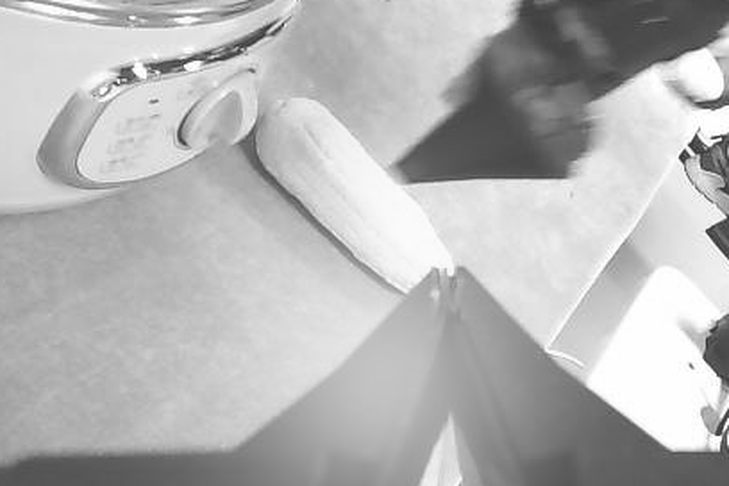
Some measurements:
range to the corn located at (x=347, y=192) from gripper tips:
12 in.
